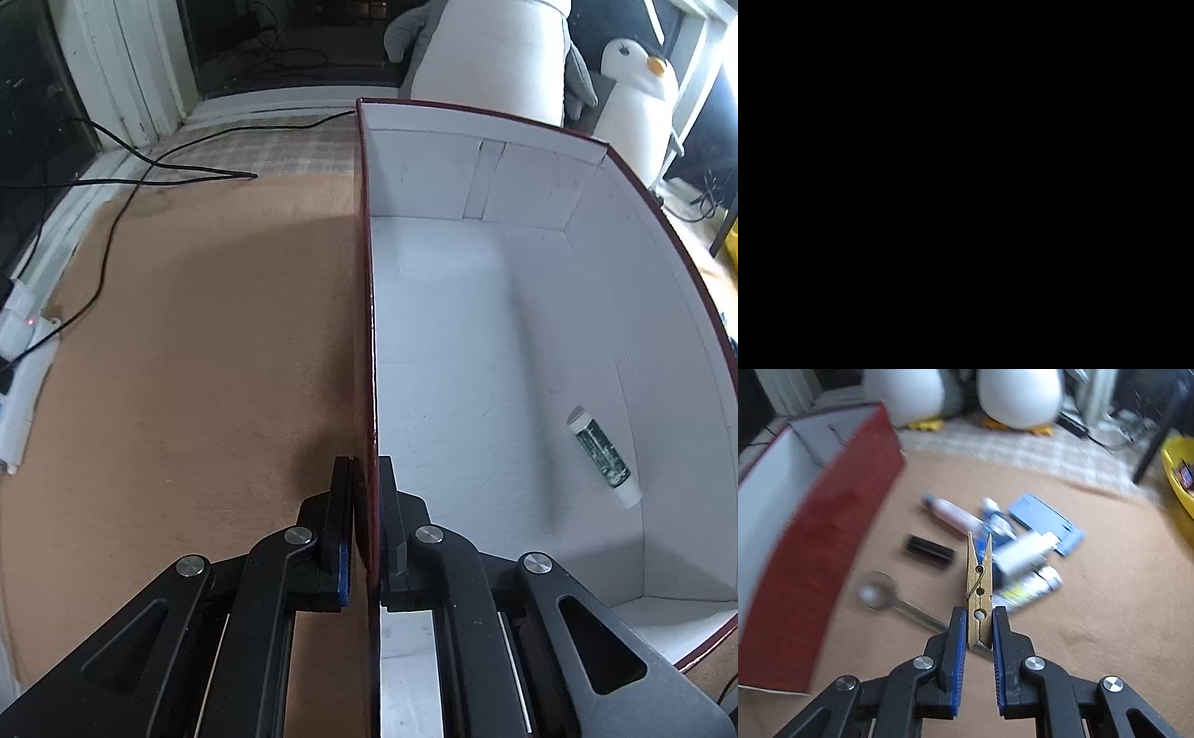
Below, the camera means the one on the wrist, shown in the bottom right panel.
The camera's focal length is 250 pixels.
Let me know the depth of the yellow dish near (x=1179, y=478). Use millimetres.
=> 230 mm.
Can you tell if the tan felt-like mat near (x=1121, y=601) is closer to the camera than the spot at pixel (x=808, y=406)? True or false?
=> True.
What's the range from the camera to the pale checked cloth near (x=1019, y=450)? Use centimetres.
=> 32 cm.
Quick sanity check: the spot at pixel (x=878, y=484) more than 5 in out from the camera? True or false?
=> True.
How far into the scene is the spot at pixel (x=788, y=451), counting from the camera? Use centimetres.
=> 30 cm.
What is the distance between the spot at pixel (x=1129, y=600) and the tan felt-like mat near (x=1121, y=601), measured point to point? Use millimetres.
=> 8 mm.
